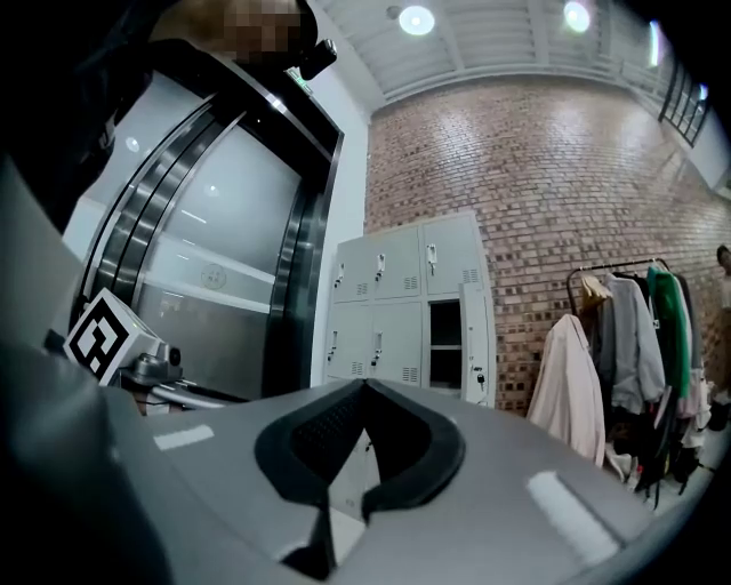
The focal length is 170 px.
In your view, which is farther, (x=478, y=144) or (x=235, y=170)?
(x=478, y=144)

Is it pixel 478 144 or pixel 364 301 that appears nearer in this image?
pixel 364 301

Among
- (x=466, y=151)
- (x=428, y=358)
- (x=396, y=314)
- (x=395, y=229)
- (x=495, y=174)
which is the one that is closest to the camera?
(x=428, y=358)

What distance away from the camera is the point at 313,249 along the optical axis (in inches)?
42.51

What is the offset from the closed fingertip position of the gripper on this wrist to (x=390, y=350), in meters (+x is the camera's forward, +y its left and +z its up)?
(0.729, -0.124, -0.244)

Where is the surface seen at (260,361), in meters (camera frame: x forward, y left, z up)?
(0.875, 0.617, -0.412)

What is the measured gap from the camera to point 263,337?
0.913 m

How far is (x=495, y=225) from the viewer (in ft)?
3.717

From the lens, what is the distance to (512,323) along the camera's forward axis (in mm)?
920

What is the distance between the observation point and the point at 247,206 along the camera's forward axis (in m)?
0.903

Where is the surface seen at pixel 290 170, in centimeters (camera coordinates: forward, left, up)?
(121.3, 64.0, 101.3)

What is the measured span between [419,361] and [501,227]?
3.955ft

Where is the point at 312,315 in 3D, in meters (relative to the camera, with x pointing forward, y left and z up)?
(0.986, 0.320, -0.147)

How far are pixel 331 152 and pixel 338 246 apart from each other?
1.025 metres

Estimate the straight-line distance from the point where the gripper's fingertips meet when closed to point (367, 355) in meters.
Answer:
0.830

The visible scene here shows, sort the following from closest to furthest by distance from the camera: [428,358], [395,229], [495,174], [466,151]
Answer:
[428,358] → [395,229] → [495,174] → [466,151]

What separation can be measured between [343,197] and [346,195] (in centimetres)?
7.7

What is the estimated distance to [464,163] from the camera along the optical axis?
4.596 ft

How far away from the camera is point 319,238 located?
111.4cm

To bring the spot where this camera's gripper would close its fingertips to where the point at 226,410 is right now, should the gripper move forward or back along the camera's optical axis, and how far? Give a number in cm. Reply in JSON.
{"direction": "back", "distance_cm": 5.3}

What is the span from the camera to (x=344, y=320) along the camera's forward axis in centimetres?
101.7

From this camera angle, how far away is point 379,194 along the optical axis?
180.8cm

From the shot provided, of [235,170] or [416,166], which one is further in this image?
[416,166]

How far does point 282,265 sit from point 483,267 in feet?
3.873

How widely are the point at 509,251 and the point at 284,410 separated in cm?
149.8

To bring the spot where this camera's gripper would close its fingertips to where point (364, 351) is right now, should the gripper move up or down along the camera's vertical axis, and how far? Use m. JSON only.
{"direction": "down", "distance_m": 0.271}

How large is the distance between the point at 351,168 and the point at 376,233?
3.814 feet
